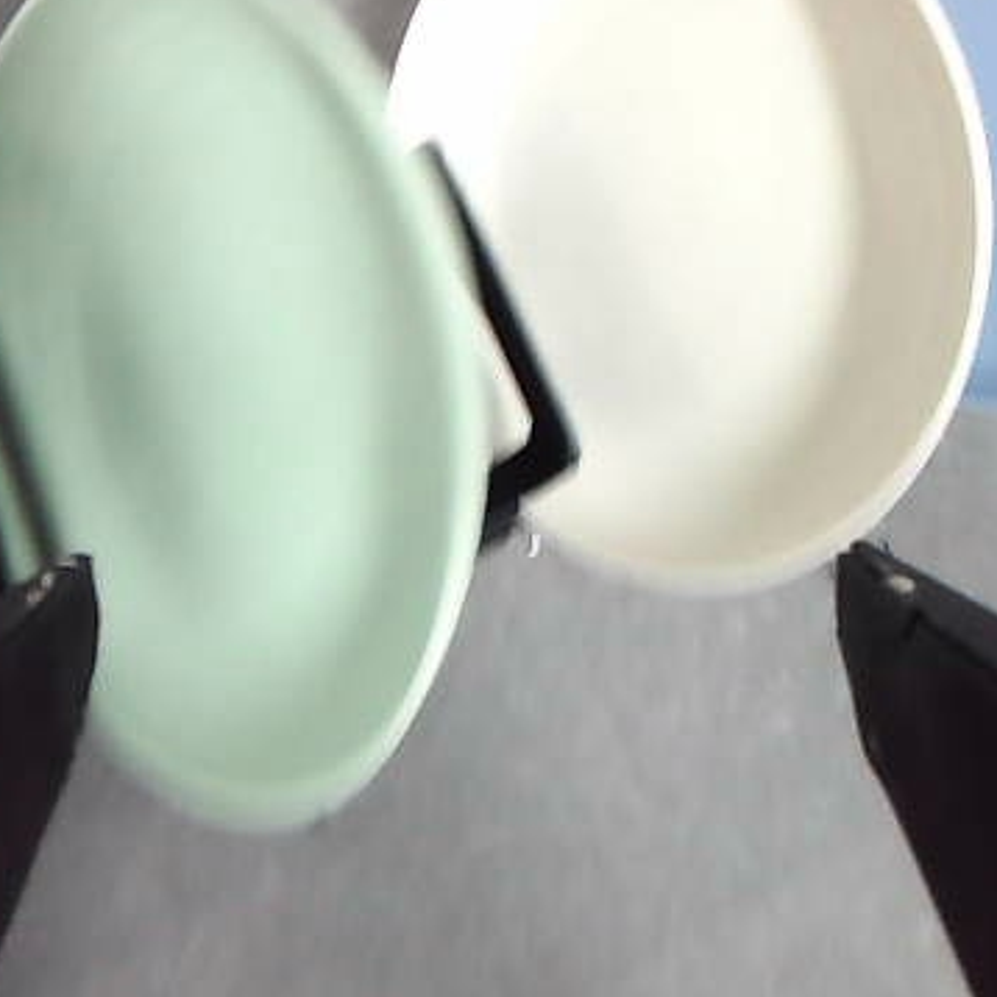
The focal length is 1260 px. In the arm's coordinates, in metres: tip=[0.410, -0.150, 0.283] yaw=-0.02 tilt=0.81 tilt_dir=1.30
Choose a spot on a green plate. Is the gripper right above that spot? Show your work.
Green plate: at (204, 257)
Spot straight below the gripper: (289, 753)
Error right in the picture ≈ -0.027 m
Error up in the picture ≈ 0.115 m
Picture right, in the arm's axes = (cos(yaw), sin(yaw)) = (cos(-0.02), sin(-0.02)) = (1.000, -0.020)
Picture up, in the arm's axes = (-sin(yaw), cos(yaw)) = (0.020, 1.000)
Move = error right × picture right + error up × picture up = -0.027 × (1.000, -0.020) + 0.115 × (0.020, 1.000) = (-0.025, 0.116) m
New position = tip + move = (0.410, -0.150) + (-0.025, 0.116) = (0.385, -0.034) m
Length of the move = √((-0.025)² + 0.116²) = 0.119 m
Lined up (within 0.02 m)? 0.119 ≥ 0.02, so no
